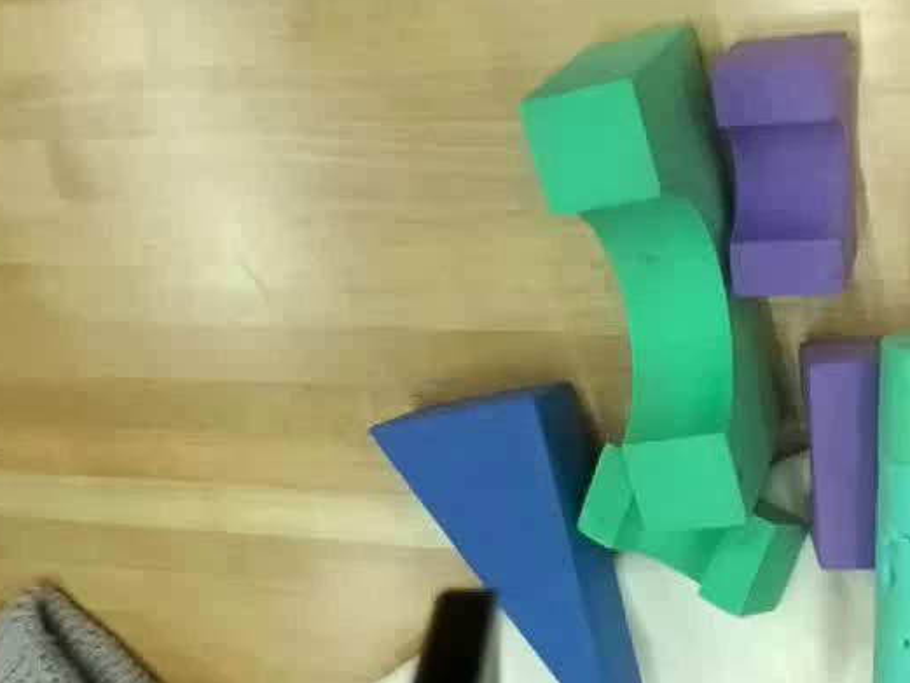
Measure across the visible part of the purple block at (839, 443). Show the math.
Real span ≈ 8.1 cm
Endpoints: (839, 341), (839, 568)
Span in the image = 568 - 341 = 227 px
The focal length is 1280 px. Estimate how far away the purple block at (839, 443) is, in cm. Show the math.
Distance from the camera = focal length × real span / span in the image = 1280 × 8.1 / 227 = 45.7 cm
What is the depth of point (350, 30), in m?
0.457
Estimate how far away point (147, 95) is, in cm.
49.2
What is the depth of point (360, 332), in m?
0.521
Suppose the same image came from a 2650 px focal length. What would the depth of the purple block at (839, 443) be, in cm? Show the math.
Distance from the camera = focal length × real span / span in the image = 2650 × 8.1 / 227 = 94.6 cm
